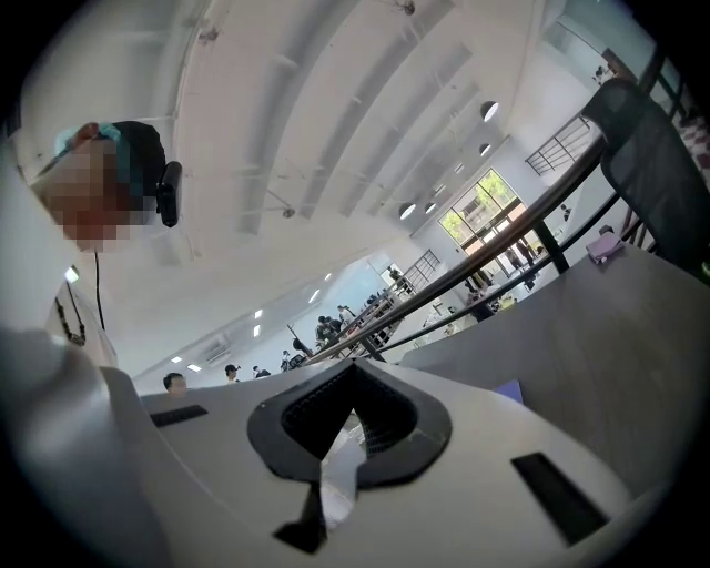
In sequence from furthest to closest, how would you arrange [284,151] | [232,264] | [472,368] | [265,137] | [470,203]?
1. [470,203]
2. [232,264]
3. [284,151]
4. [265,137]
5. [472,368]

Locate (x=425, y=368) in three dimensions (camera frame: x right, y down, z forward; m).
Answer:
(0.338, 0.441, 0.726)

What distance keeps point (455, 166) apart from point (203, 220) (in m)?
7.311

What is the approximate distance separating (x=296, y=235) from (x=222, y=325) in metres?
2.444

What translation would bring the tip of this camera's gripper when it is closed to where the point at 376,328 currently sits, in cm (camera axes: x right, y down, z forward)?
(16.6, 33.4, 114.2)

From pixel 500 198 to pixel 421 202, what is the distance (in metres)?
3.118

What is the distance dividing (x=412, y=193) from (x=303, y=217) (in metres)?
4.107

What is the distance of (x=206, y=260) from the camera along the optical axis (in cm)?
234.0

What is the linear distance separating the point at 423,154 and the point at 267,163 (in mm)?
4343

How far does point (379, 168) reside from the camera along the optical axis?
12.642 feet

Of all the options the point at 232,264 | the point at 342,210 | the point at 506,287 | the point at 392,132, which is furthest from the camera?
the point at 342,210

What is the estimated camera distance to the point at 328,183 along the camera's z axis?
3.500m

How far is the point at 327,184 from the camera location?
351.9 cm

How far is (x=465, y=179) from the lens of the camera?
5.105 meters

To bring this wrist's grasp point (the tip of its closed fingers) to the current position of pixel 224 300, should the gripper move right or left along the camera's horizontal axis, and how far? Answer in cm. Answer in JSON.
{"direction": "left", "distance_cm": 205.8}

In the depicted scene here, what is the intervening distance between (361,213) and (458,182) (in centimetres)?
399.7

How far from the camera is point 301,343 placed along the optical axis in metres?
2.827

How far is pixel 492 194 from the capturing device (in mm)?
4917

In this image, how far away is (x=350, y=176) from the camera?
376.5 centimetres

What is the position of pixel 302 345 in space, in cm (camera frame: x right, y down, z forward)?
(-95.9, 120.4, 281.5)

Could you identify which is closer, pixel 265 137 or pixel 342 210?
pixel 265 137

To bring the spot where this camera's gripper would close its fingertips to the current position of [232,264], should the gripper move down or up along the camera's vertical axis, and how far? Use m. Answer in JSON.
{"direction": "up", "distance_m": 0.298}

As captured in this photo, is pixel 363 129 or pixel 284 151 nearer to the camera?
pixel 284 151

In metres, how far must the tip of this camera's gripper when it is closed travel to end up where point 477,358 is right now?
0.666

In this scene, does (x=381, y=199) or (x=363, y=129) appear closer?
(x=363, y=129)

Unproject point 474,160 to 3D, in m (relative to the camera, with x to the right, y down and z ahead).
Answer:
(4.230, -4.226, 4.524)

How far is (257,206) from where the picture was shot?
2.601 meters
